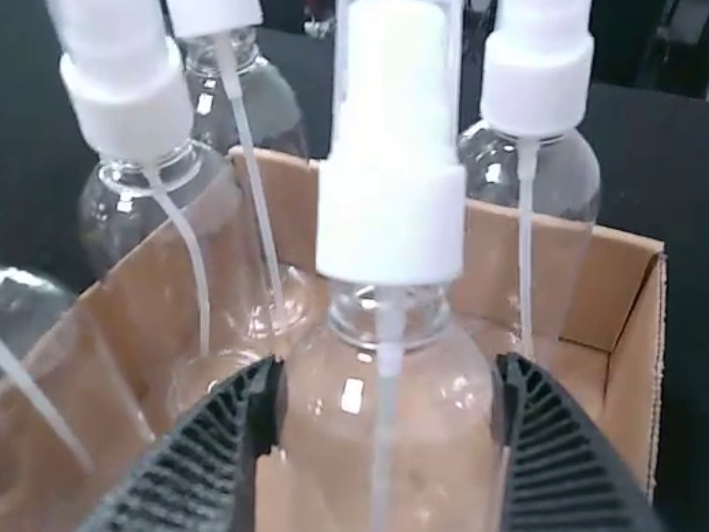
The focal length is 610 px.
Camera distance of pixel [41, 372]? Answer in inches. 5.1 inches
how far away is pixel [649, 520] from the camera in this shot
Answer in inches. 3.3 inches
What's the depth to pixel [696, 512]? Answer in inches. 7.3 inches
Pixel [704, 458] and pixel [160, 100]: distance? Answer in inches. 7.8 inches
